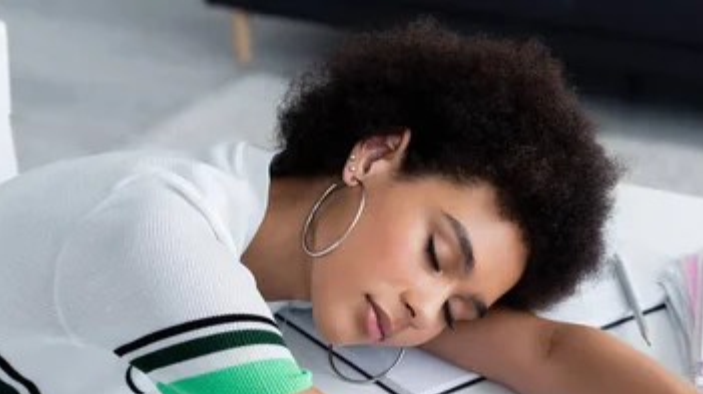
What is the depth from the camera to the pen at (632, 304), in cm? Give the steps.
Edge pixels: (614, 252), (651, 345)
Real size across the line of sight ≈ 9.5 cm
Size in pixels = sqrt((651 - 614)^2 + (345 - 252)^2) = 100 px
Focal length ≈ 1450 px
Depth = focal length * real size / size in pixels = 1450 * 9.5 / 100 = 137.8 cm
